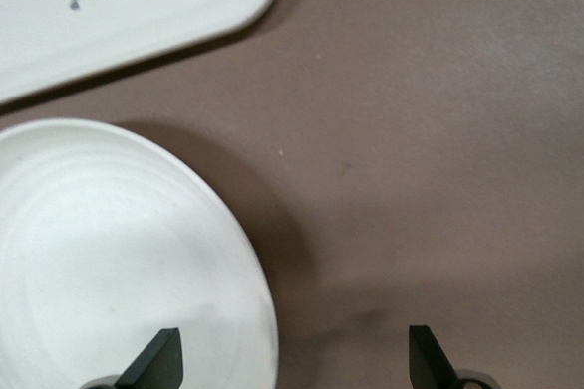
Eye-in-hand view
After going 110 millimetres forward, am I still short of the plate at pixel (x=101, y=272)?
no
The plate at pixel (x=101, y=272), left of the hand or right of it? Tell me briefly.
I'd say left.
wrist view, how much up or down to line the jaws with the plate at pixel (x=101, y=272)? (Unit: mm) Tell me briefly.
Jog 12 millimetres up.
